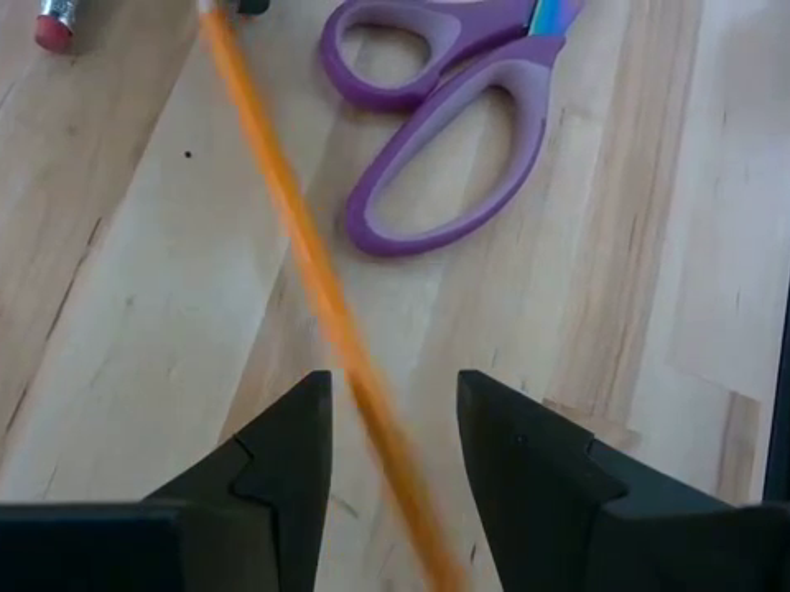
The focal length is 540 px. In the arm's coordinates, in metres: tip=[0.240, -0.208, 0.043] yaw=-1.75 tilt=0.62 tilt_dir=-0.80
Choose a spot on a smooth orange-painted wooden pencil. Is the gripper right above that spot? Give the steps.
Smooth orange-painted wooden pencil: pixel (407, 485)
Spot straight below the gripper: (330, 391)
Offset right in the image ~ 0.023 m
Offset up in the image ~ -0.026 m
Image right, in the arm's axes = (cos(yaw), sin(yaw)) = (cos(-1.75), sin(-1.75)) = (-0.178, -0.984)
Image up, in the arm's axes = (-sin(yaw), cos(yaw)) = (0.984, -0.178)
Move = offset right * image right + offset up * image up = 0.023 * (-0.178, -0.984) + (-0.026) * (0.984, -0.178) = (-0.030, -0.018) m
Target = tip + move = (0.240, -0.208) + (-0.030, -0.018) = (0.210, -0.226) m
Distance to move = sqrt((-0.030)**2 + (-0.018)**2) = 0.035 m
Lined up (within 0.02 m)? 0.035 >= 0.02, so no
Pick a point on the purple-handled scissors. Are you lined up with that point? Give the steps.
Purple-handled scissors: pixel (514, 30)
Spot straight below the gripper: (330, 391)
Offset right in the image ~ 0.058 m
Offset up in the image ~ 0.114 m
Image right, in the arm's axes = (cos(yaw), sin(yaw)) = (cos(-1.75), sin(-1.75)) = (-0.178, -0.984)
Image up, in the arm's axes = (-sin(yaw), cos(yaw)) = (0.984, -0.178)
Move = offset right * image right + offset up * image up = 0.058 * (-0.178, -0.984) + 0.114 * (0.984, -0.178) = (0.102, -0.077) m
Target = tip + move = (0.240, -0.208) + (0.102, -0.077) = (0.342, -0.285) m
Distance to move = sqrt(0.102**2 + (-0.077)**2) = 0.128 m
Lined up (within 0.02 m)? 0.128 >= 0.02, so no
